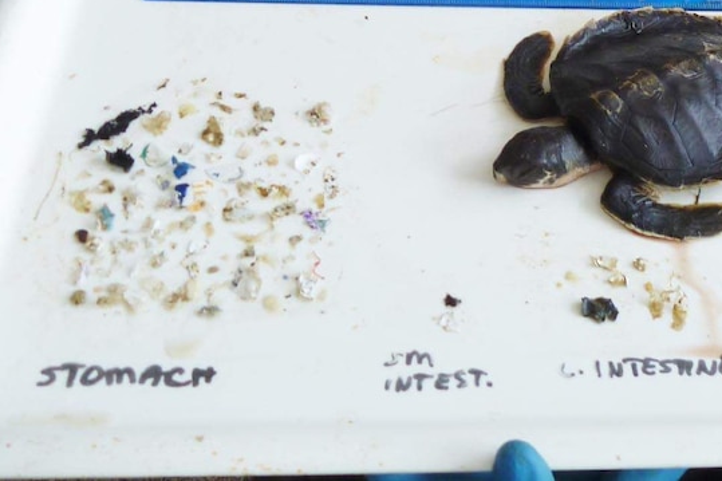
The dead turtle at column 651, row 114 lies at a distance from the small plastic fragment at column 114, row 125 of about 5 inches.
From the look of it, the small plastic fragment at column 114, row 125 is 13 inches from the camera.
The range from the camera to the dead turtle is 13 inches.
The point at column 114, row 260 appears at a camera distance of 12 inches.
Along the camera's viewing axis, the point at column 291, row 168 is 12 inches out.
The camera is separated from the point at column 22, row 288 by 11 inches.
